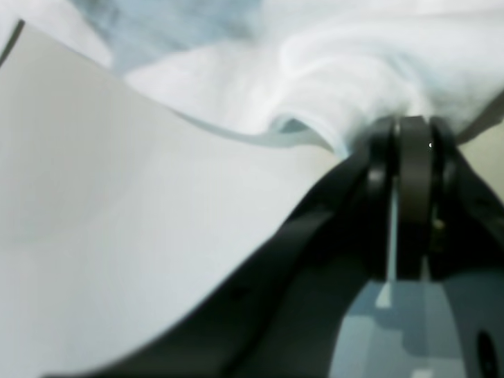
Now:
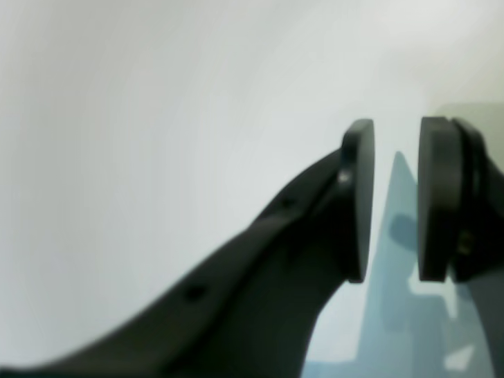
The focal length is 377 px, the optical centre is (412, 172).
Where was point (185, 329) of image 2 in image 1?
on the gripper
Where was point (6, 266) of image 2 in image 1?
out of view
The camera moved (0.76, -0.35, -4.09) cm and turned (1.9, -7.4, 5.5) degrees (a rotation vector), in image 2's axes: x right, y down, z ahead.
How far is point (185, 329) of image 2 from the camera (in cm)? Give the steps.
Match in image 1: it moves with the camera, so can't triangulate
Depth ≈ 5.3 cm
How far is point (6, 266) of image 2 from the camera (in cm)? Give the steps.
Match in image 1: out of view, so can't triangulate
Depth ≈ 19.0 cm
